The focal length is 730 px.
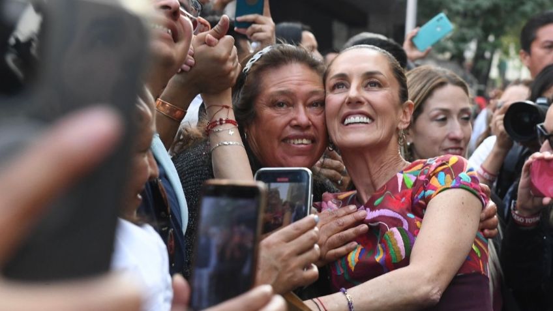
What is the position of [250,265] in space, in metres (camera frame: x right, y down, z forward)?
(-0.04, 0.16, 1.07)

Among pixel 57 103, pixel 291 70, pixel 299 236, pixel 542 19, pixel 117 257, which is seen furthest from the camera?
pixel 542 19

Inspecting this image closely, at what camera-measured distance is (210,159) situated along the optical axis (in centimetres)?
269

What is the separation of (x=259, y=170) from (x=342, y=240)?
0.52m

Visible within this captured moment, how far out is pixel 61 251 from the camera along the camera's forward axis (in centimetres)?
59

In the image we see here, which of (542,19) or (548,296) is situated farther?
(542,19)

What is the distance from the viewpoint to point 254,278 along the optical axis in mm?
1079

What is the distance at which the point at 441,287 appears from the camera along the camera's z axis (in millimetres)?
2219

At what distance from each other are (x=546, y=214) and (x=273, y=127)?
1.28 m

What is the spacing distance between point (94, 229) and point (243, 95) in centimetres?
243

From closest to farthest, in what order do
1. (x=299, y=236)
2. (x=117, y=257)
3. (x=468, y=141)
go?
(x=117, y=257) < (x=299, y=236) < (x=468, y=141)

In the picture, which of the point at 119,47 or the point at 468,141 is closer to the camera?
the point at 119,47

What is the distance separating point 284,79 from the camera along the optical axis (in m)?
2.97

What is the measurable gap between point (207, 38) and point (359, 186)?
78cm

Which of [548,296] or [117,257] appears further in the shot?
[548,296]

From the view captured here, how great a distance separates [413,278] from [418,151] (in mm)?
1887

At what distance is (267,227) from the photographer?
1935 millimetres

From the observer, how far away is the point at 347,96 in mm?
2750

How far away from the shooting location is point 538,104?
12.1 feet

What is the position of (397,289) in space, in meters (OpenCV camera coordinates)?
(0.36, 0.40, 2.20)

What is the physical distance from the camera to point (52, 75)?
0.59m

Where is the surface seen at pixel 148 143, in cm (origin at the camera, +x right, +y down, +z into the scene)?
(-20, -2, 116)

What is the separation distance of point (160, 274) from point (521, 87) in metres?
4.83
